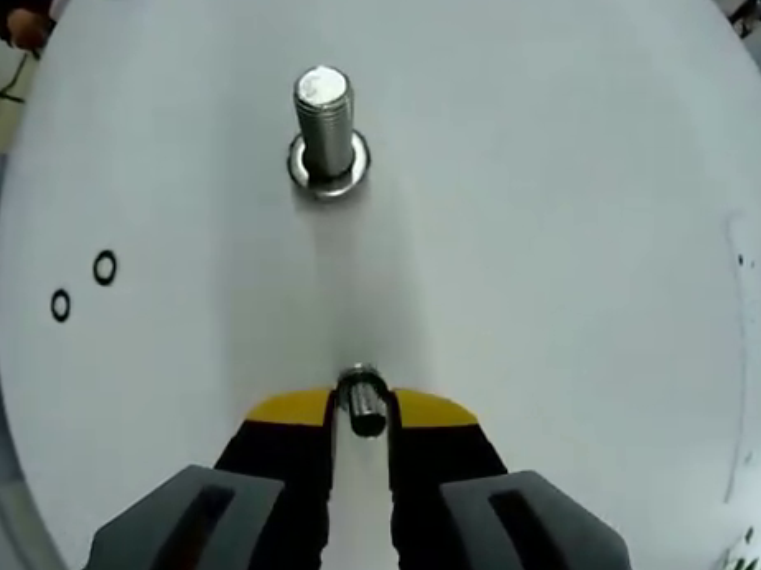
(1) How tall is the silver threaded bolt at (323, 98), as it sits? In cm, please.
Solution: I'd say 6.7 cm.
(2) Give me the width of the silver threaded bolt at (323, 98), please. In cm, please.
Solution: 1.7 cm or so.
